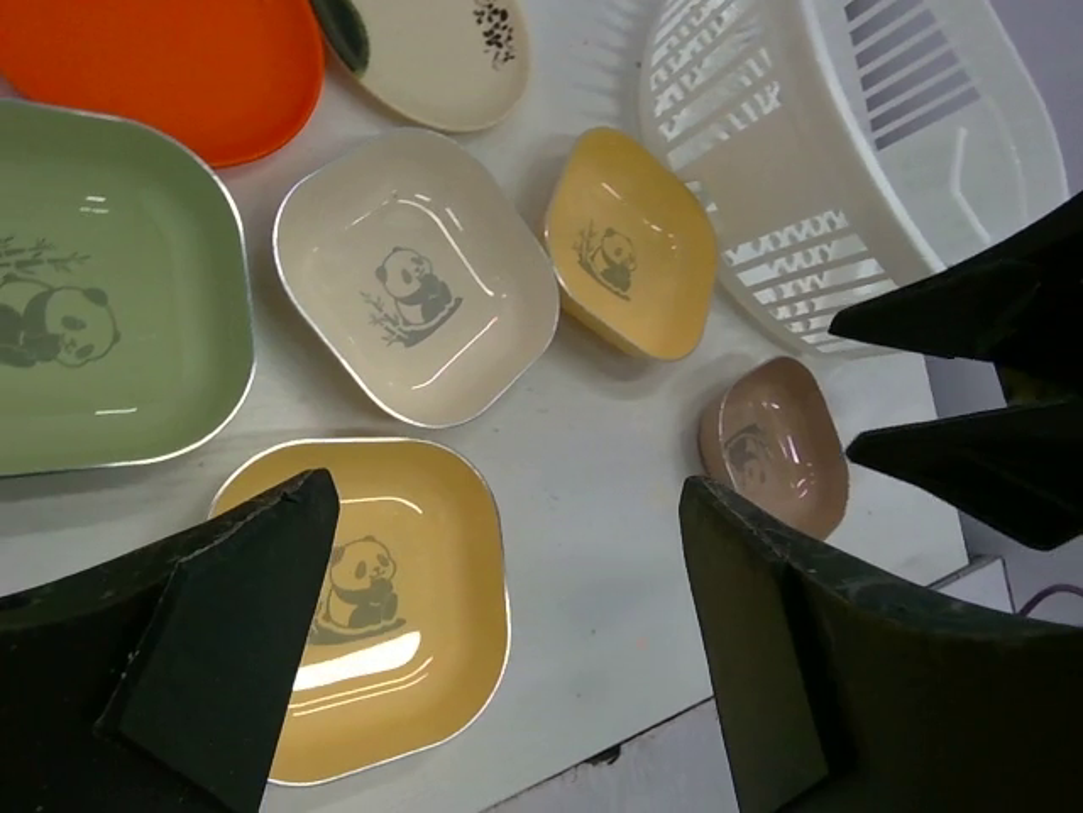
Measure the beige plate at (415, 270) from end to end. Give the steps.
True size ≈ 15.6 cm
Opposite edges: (333, 161), (505, 390)
Apparent size = √((505 − 333)² + (390 − 161)²) = 286 px
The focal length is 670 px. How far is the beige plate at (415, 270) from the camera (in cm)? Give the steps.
Depth = focal length × true size ÷ apparent size = 670 × 15.6 ÷ 286 = 36.5 cm
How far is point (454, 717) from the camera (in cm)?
31.7
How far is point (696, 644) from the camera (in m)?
0.46
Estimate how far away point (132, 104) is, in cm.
29.8
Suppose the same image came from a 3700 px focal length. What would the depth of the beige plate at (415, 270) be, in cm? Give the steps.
Depth = focal length × true size ÷ apparent size = 3700 × 15.6 ÷ 286 = 201.8 cm
